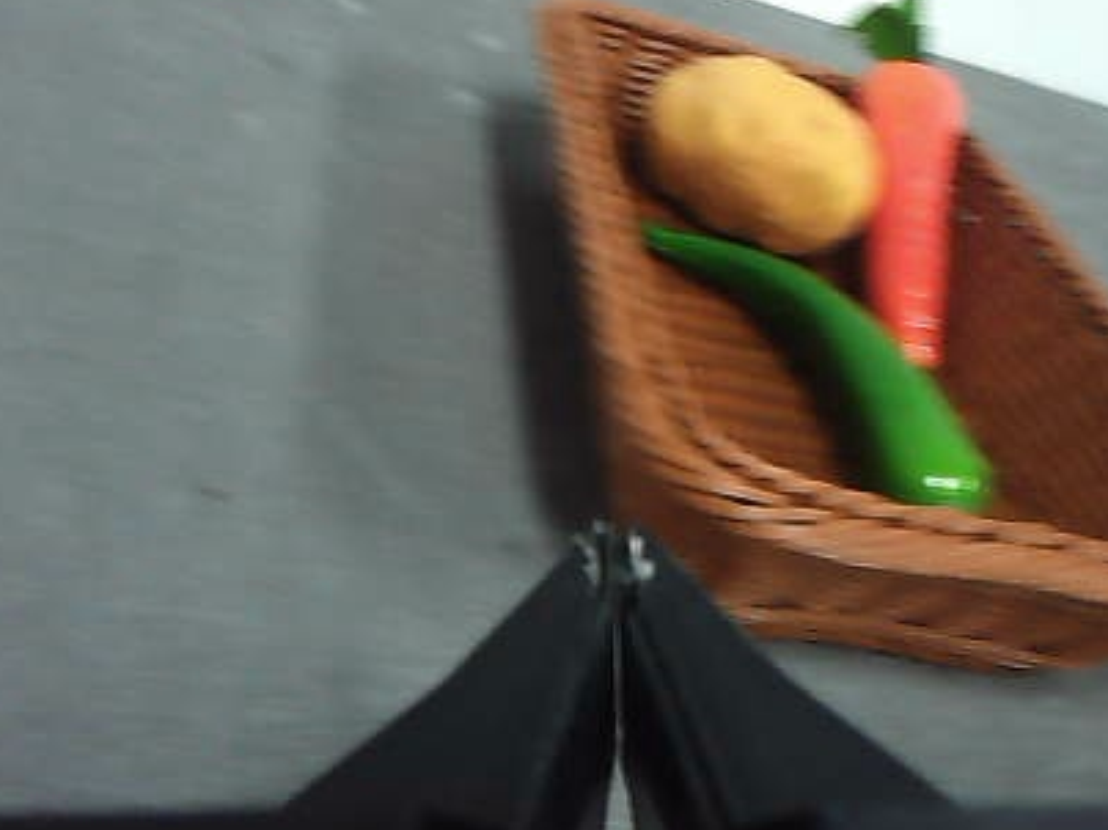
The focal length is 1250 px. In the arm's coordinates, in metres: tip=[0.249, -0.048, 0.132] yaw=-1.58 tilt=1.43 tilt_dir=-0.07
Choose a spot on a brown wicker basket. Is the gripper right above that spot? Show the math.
Brown wicker basket: pixel (1092, 564)
Spot straight below the gripper: below the image
Gap right in the image ≈ 0.133 m
Gap up in the image ≈ 0.113 m
Image right, in the arm's axes = (cos(yaw), sin(yaw)) = (cos(-1.58), sin(-1.58)) = (-0.009, -1.000)
Image up, in the arm's axes = (-sin(yaw), cos(yaw)) = (1.000, -0.009)
Move = gap right × image right + gap up × image up = 0.133 × (-0.009, -1.000) + 0.113 × (1.000, -0.009) = (0.112, -0.134) m
New position = tip + move = (0.249, -0.048) + (0.112, -0.134) = (0.361, -0.182) m
Distance to move = √(0.112² + (-0.134)²) = 0.175 m
Lined up (within 0.02 m)? 0.175 ≥ 0.02, so no
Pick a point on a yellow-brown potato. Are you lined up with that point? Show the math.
Yellow-brown potato: pixel (757, 149)
Spot straight below the gripper: below the image
Gap right in the image ≈ 0.076 m
Gap up in the image ≈ 0.318 m
Image right, in the arm's axes = (cos(yaw), sin(yaw)) = (cos(-1.58), sin(-1.58)) = (-0.009, -1.000)
Image up, in the arm's axes = (-sin(yaw), cos(yaw)) = (1.000, -0.009)
Move = gap right × image right + gap up × image up = 0.076 × (-0.009, -1.000) + 0.318 × (1.000, -0.009) = (0.317, -0.079) m
New position = tip + move = (0.249, -0.048) + (0.317, -0.079) = (0.566, -0.127) m
Distance to move = √(0.317² + (-0.079)²) = 0.327 m
Lined up (within 0.02 m)? 0.327 ≥ 0.02, so no
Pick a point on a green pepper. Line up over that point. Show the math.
Green pepper: pixel (845, 366)
Spot straight below the gripper: below the image
Gap right in the image ≈ 0.105 m
Gap up in the image ≈ 0.221 m
Image right, in the arm's axes = (cos(yaw), sin(yaw)) = (cos(-1.58), sin(-1.58)) = (-0.009, -1.000)
Image up, in the arm's axes = (-sin(yaw), cos(yaw)) = (1.000, -0.009)
Move = gap right × image right + gap up × image up = 0.105 × (-0.009, -1.000) + 0.221 × (1.000, -0.009) = (0.220, -0.107) m
New position = tip + move = (0.249, -0.048) + (0.220, -0.107) = (0.469, -0.155) m
Distance to move = √(0.220² + (-0.107)²) = 0.245 m
Lined up before the move (within 0.02 m)? 0.245 ≥ 0.02, so no
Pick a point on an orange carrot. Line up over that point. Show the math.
Orange carrot: pixel (911, 199)
Spot straight below the gripper: below the image
Gap right in the image ≈ 0.137 m
Gap up in the image ≈ 0.319 m
Image right, in the arm's axes = (cos(yaw), sin(yaw)) = (cos(-1.58), sin(-1.58)) = (-0.009, -1.000)
Image up, in the arm's axes = (-sin(yaw), cos(yaw)) = (1.000, -0.009)
Move = gap right × image right + gap up × image up = 0.137 × (-0.009, -1.000) + 0.319 × (1.000, -0.009) = (0.318, -0.140) m
New position = tip + move = (0.249, -0.048) + (0.318, -0.140) = (0.567, -0.188) m
Distance to move = √(0.318² + (-0.140)²) = 0.347 m
Lined up before the move (within 0.02 m)? 0.347 ≥ 0.02, so no
